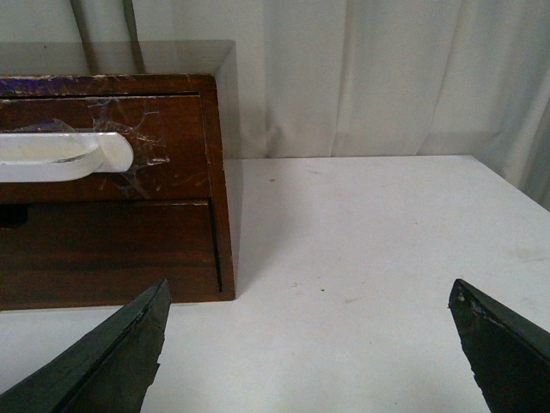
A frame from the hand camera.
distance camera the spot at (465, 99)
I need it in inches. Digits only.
22.8
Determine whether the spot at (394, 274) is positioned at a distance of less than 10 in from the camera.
No
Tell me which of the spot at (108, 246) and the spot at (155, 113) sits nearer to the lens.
spot at (155, 113)
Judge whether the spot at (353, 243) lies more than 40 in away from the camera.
No
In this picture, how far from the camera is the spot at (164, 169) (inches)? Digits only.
10.2
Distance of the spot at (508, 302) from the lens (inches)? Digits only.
13.5
